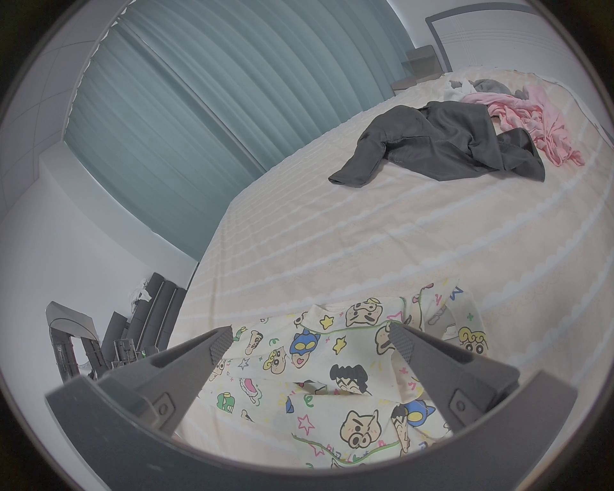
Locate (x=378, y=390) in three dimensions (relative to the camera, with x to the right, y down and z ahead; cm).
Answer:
(6.7, 13.5, 11.6)

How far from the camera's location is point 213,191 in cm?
148.4

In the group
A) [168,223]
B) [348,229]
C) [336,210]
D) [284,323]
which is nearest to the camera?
[284,323]

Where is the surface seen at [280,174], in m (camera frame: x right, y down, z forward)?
(-0.151, -0.411, 0.903)

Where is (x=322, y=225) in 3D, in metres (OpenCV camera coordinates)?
(0.037, -0.049, 0.391)

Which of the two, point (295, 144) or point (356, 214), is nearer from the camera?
point (356, 214)

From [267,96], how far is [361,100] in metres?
0.735

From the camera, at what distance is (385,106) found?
2.245 feet

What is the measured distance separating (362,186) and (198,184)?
165.6 cm

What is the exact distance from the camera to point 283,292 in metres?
0.334

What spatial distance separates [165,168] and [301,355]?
1943mm

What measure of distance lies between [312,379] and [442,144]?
0.430 meters

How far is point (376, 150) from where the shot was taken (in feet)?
1.180

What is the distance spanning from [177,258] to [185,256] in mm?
116

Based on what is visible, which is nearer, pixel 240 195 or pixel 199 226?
pixel 240 195

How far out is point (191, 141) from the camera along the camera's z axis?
1.110 meters

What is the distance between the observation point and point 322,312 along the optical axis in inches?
9.43

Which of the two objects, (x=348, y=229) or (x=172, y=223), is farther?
(x=172, y=223)

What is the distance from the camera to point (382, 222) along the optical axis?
0.954 ft

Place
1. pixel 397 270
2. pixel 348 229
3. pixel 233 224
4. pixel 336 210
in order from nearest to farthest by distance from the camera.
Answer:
pixel 397 270 < pixel 348 229 < pixel 336 210 < pixel 233 224

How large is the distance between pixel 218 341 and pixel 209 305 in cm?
51.8

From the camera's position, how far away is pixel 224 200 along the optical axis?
1572 mm

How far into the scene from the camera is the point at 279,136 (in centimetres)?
118.9
